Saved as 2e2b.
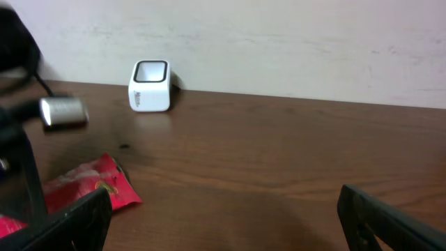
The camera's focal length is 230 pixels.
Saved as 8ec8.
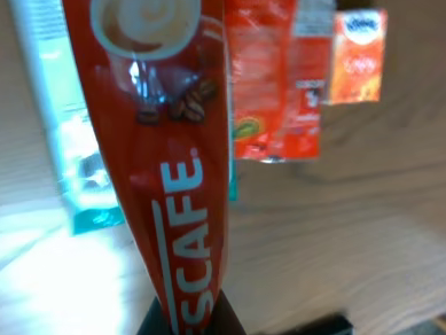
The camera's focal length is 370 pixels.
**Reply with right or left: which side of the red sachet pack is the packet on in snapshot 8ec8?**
right

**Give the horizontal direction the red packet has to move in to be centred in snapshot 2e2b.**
right

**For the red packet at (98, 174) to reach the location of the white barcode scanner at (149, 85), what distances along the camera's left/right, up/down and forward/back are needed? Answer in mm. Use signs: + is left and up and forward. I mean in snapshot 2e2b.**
(-13, 148, 176)

